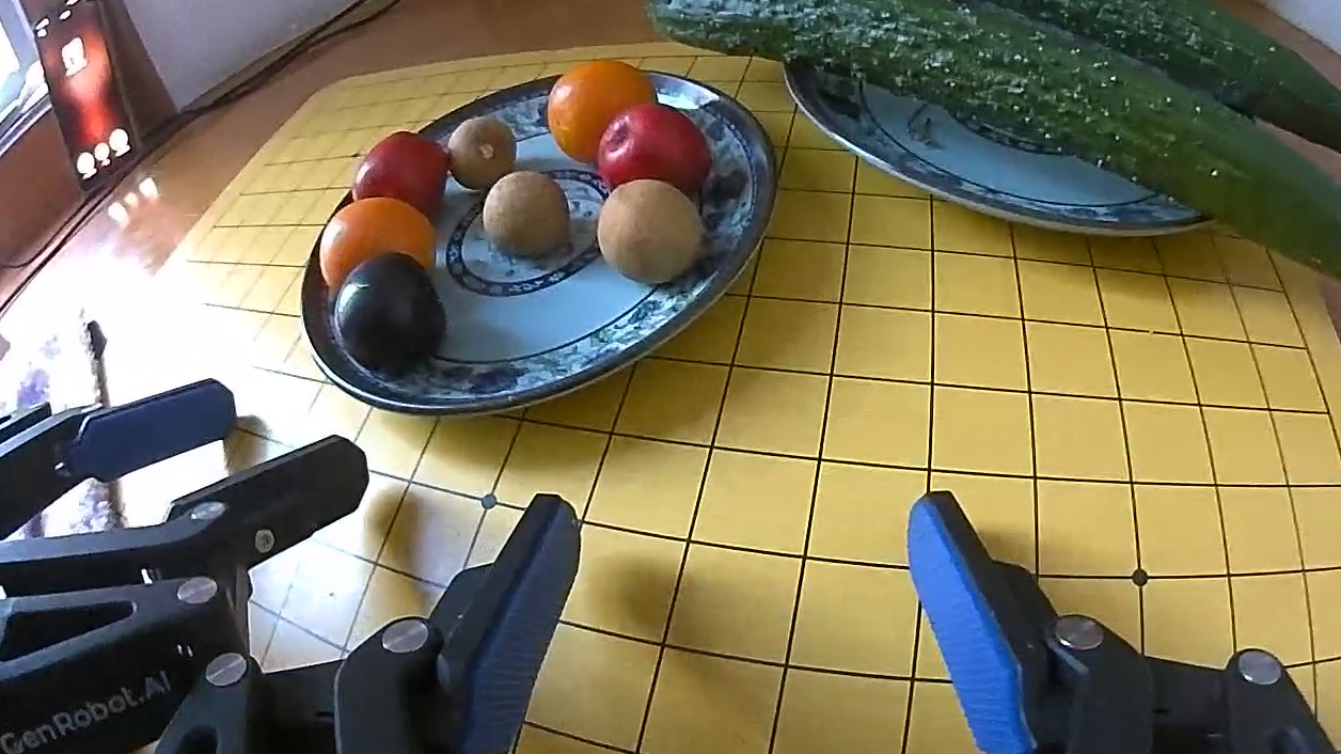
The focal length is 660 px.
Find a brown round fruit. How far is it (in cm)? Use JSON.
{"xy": [647, 222], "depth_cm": 15.4}
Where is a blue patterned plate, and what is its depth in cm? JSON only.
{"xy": [985, 169], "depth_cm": 18.8}
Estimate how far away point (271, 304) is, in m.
0.190
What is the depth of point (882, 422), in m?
0.144
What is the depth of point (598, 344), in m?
0.156
